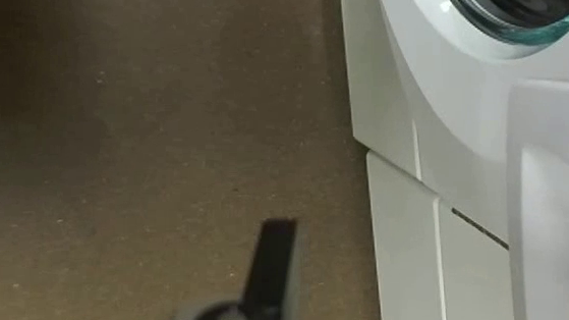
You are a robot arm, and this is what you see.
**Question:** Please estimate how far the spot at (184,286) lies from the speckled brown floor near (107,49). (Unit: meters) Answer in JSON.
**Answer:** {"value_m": 0.30}

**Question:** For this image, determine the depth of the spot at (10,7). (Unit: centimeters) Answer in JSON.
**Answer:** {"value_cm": 85}

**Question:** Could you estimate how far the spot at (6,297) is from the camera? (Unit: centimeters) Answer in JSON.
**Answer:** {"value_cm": 90}

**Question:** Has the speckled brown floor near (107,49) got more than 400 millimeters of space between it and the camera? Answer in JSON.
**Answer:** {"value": true}

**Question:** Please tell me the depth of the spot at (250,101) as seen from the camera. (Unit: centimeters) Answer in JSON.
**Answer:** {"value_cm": 91}

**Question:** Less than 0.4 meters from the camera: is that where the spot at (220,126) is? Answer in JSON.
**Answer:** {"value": false}

